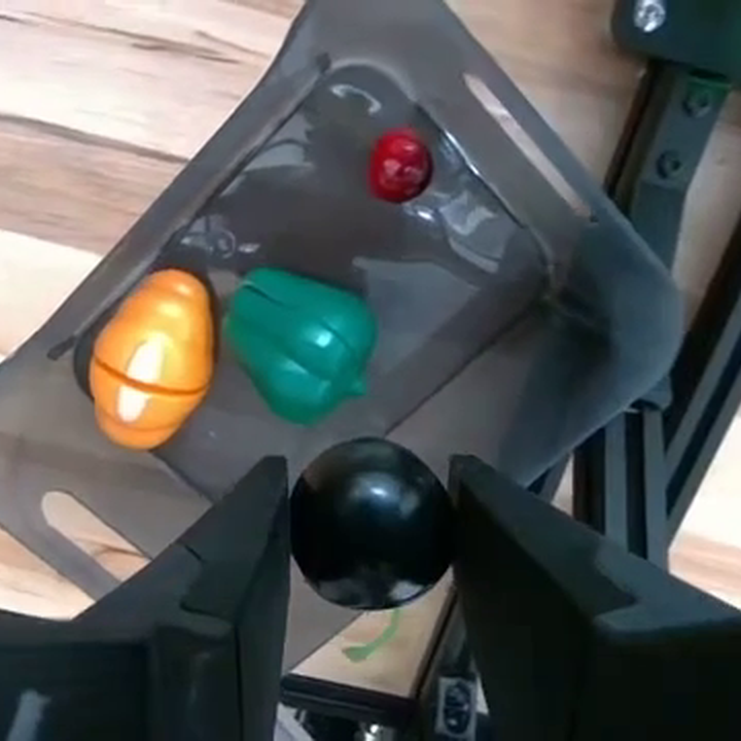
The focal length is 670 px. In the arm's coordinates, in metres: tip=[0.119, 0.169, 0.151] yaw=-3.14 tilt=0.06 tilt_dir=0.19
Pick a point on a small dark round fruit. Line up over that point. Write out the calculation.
Small dark round fruit: at (371, 503)
Going straight down, the gripper lands at: (378, 484)
Gap right in the picture ≈ -0.001 m
Gap up in the picture ≈ 0.006 m (as if seen from straight overhead; perspective puts the point's pixel below the landing spot)
Picture right, in the arm's axes = (cos(yaw), sin(yaw)) = (cos(-3.14), sin(-3.14)) = (-1.000, -0.002)
Picture up, in the arm's axes = (-sin(yaw), cos(yaw)) = (0.002, -1.000)
Move = gap right × picture right + gap up × picture up = -0.001 × (-1.000, -0.002) + 0.006 × (0.002, -1.000) = (0.001, -0.006) m
Target = tip + move = (0.119, 0.169) + (0.001, -0.006) = (0.120, 0.163) m
Distance to move = √(0.001² + (-0.006)²) = 0.006 m
Already lined up (within 0.02 m)? 0.006 < 0.02, so yes
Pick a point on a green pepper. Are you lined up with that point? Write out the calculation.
Green pepper: at (297, 322)
Going straight down, the gripper lands at: (378, 484)
Gap right in the picture ≈ -0.023 m
Gap up in the picture ≈ -0.011 m (as if seen from straight overhead; perspective puts the point's pixel above the landing spot)
Picture right, in the arm's axes = (cos(yaw), sin(yaw)) = (cos(-3.14), sin(-3.14)) = (-1.000, -0.002)
Picture up, in the arm's axes = (-sin(yaw), cos(yaw)) = (0.002, -1.000)
Move = gap right × picture right + gap up × picture up = -0.023 × (-1.000, -0.002) + (-0.011) × (0.002, -1.000) = (0.023, 0.011) m
Target = tip + move = (0.119, 0.169) + (0.023, 0.011) = (0.142, 0.180) m
Distance to move = √(0.023² + 0.011²) = 0.025 m
Lined up (within 0.02 m)? 0.025 ≥ 0.02, so no
